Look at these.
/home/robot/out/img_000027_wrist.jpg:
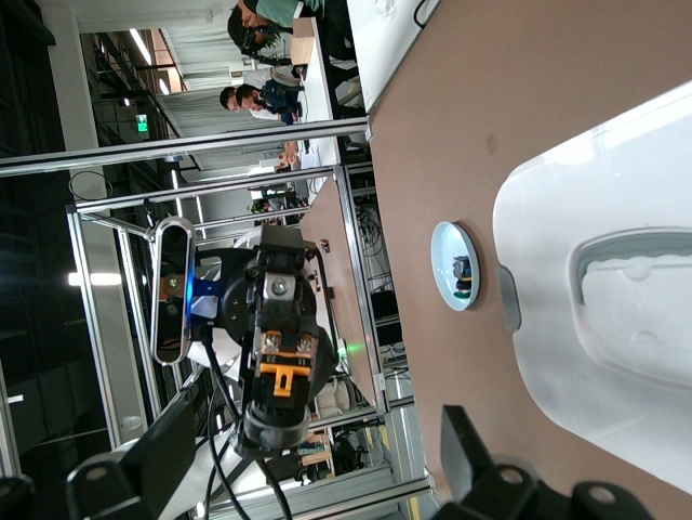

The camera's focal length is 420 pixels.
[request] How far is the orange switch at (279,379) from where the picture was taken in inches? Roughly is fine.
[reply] Roughly 12 inches from the viewpoint.
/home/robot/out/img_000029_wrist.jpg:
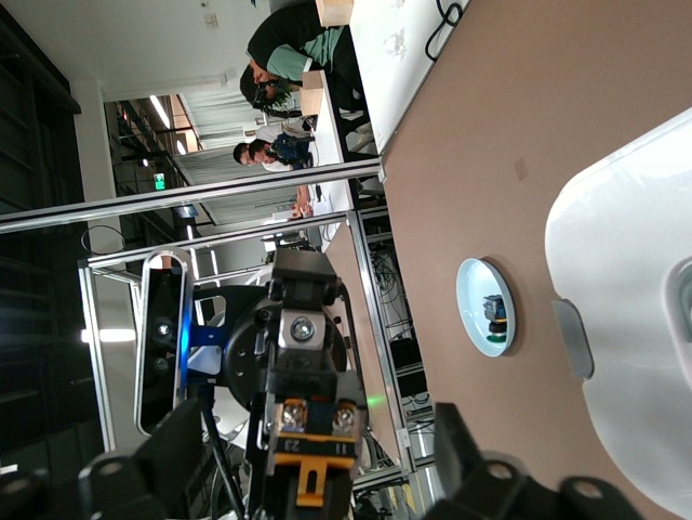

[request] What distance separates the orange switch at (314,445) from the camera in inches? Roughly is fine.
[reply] I'd estimate 7 inches.
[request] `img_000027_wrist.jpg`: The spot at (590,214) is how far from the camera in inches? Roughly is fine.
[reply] Its depth is about 12 inches.
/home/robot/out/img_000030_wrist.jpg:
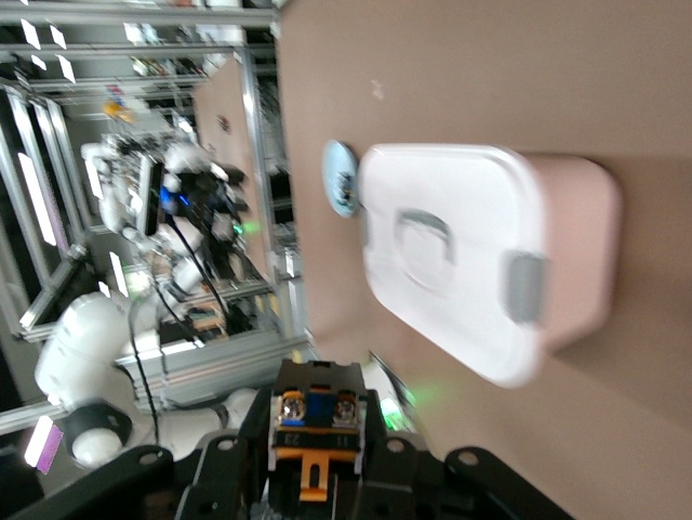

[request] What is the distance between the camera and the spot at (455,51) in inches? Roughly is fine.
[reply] Its depth is about 24 inches.
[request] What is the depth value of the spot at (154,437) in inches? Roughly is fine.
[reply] I'd estimate 37 inches.
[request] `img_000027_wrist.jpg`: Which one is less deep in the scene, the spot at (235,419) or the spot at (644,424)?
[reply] That would be the spot at (644,424).
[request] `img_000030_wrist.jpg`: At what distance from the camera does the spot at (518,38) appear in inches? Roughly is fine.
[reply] Roughly 20 inches.
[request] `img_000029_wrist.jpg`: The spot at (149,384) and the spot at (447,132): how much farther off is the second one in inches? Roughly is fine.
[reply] Just about 21 inches.
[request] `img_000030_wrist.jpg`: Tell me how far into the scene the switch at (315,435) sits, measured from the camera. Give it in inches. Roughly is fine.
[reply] Close to 4 inches.
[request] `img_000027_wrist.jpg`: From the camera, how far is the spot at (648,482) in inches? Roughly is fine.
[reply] It's 19 inches away.
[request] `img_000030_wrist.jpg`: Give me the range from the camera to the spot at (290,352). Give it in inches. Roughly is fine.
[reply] Approximately 70 inches.
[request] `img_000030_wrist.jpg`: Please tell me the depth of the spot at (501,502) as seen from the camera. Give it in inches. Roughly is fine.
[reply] Somewhere near 4 inches.
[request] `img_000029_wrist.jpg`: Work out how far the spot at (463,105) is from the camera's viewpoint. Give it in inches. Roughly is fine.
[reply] Roughly 30 inches.
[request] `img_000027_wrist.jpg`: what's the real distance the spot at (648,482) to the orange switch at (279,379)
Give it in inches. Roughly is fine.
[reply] 18 inches
